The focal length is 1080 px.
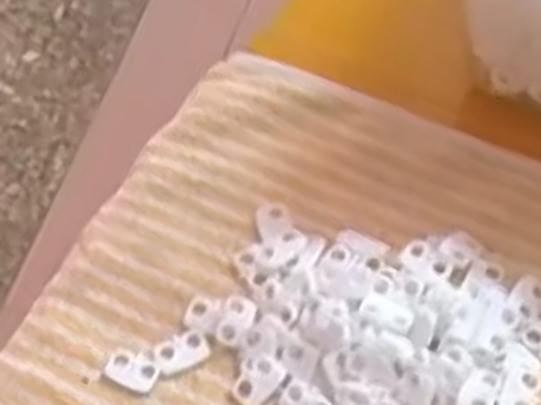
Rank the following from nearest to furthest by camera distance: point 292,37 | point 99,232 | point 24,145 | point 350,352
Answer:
point 350,352 → point 99,232 → point 292,37 → point 24,145

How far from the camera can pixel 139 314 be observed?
1.250 ft

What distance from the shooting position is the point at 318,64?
0.480 m

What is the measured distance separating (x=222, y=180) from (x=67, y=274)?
6.7 cm

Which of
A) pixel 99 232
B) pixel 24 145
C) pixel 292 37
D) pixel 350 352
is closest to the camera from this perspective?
pixel 350 352

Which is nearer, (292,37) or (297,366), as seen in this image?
(297,366)

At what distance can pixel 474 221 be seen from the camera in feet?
1.268

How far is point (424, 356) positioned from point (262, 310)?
2.30 inches

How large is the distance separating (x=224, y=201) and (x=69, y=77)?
74.6cm

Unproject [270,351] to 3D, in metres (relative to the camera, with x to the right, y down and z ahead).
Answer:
(0.000, 0.050, 0.363)

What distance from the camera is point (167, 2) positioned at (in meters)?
1.160

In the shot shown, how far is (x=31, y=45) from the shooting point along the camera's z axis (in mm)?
1136

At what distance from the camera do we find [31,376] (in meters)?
0.370

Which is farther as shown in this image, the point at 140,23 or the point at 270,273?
the point at 140,23

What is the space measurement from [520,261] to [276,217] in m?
0.089

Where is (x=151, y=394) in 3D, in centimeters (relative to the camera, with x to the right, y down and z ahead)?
(-4.0, 6.5, 36.4)

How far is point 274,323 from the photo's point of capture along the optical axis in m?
0.368

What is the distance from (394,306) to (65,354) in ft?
0.379

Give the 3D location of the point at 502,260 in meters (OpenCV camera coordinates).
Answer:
(0.082, 0.020, 0.378)

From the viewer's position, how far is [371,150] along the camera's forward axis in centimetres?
40.9

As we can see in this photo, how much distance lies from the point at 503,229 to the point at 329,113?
0.272ft

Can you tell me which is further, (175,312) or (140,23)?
(140,23)

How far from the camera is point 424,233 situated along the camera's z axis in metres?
0.385
